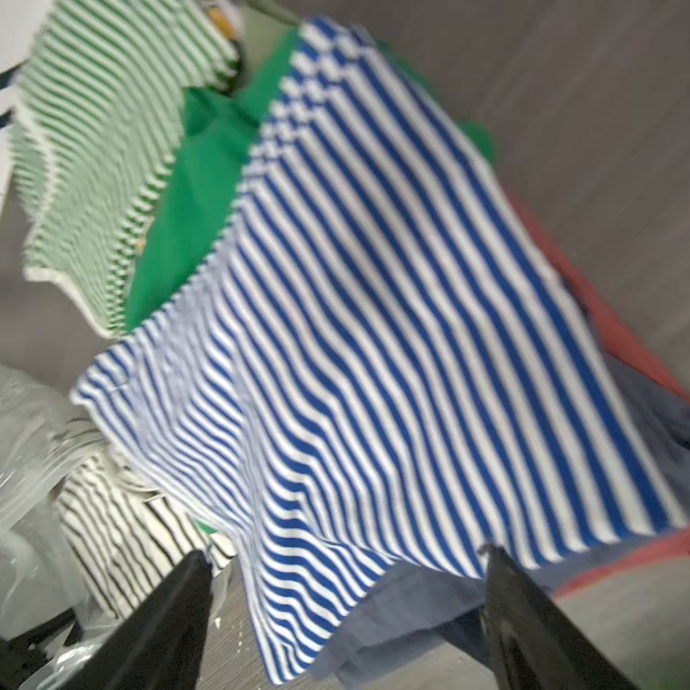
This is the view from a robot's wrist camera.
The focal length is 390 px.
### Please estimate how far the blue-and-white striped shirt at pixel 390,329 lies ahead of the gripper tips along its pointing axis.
84 millimeters

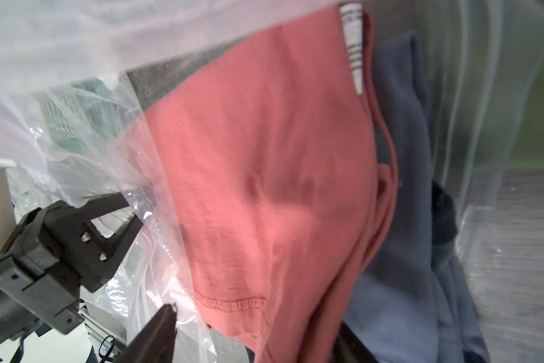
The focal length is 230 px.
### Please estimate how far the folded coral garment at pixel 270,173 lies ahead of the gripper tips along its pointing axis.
41 millimeters

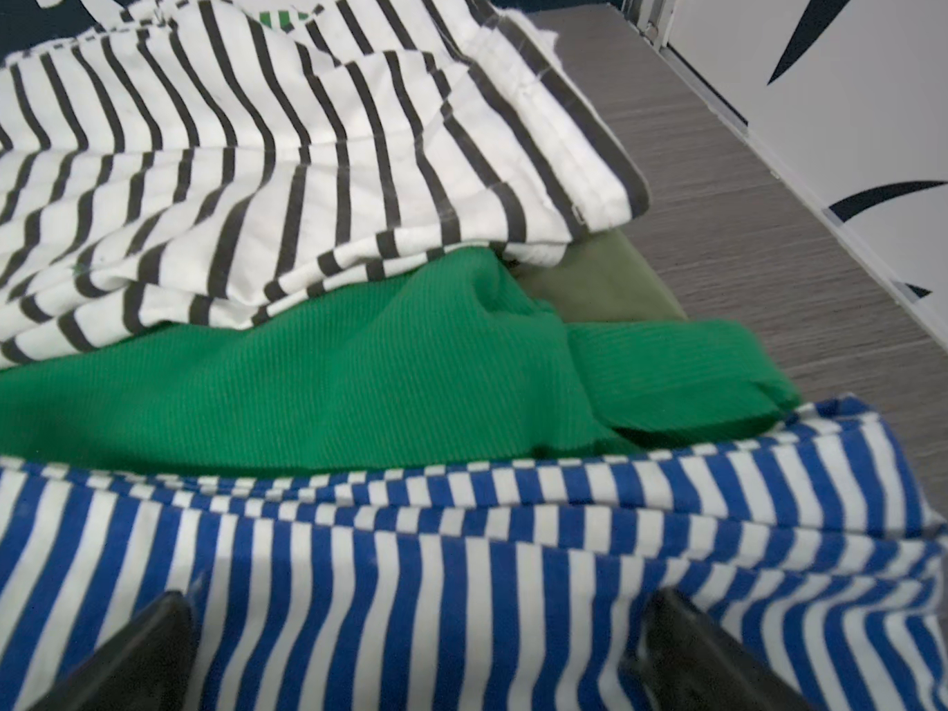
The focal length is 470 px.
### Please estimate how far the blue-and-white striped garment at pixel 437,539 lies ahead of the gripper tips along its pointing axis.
12 millimeters

